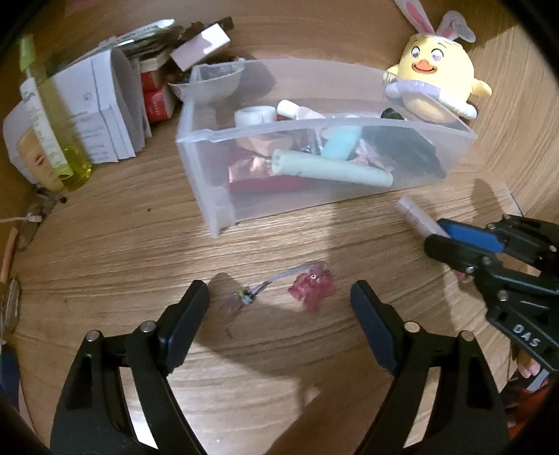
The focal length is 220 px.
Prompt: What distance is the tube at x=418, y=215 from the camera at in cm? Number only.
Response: 12.9

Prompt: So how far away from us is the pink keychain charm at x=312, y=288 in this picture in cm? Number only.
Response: 12.6

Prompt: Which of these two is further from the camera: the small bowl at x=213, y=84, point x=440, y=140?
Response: small bowl at x=213, y=84

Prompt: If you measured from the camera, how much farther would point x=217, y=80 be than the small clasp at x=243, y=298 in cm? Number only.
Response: 6.4

